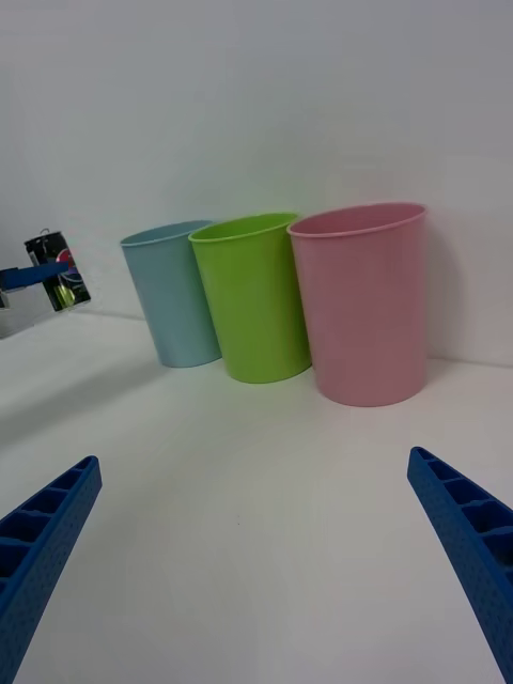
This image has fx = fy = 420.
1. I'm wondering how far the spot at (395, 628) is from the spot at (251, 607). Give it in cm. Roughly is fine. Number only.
11
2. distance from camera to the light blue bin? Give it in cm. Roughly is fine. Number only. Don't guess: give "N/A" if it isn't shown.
65
